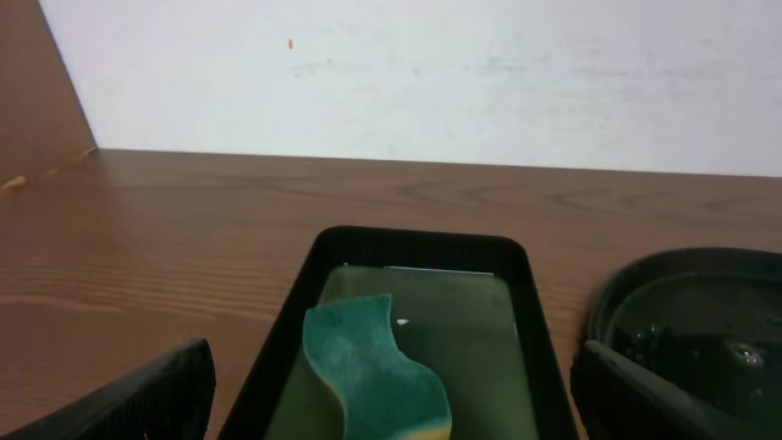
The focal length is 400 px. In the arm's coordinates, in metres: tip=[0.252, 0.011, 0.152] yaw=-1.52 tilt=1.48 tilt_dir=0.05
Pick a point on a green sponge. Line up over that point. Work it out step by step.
Green sponge: at (389, 391)
Spot straight below the gripper: below the picture
Gap right in the picture ≈ 0.000 m
Gap up in the picture ≈ 0.085 m
Picture right, in the arm's axes = (cos(yaw), sin(yaw)) = (cos(-1.52), sin(-1.52)) = (0.051, -0.999)
Picture up, in the arm's axes = (-sin(yaw), cos(yaw)) = (0.999, 0.051)
Move = gap right × picture right + gap up × picture up = 0.000 × (0.051, -0.999) + 0.085 × (0.999, 0.051) = (0.085, 0.004) m
New position = tip + move = (0.252, 0.011) + (0.085, 0.004) = (0.337, 0.015) m
Distance to move = √(0.085² + 0.004²) = 0.085 m
Lined up to begin with (within 0.02 m)? 0.085 ≥ 0.02, so no
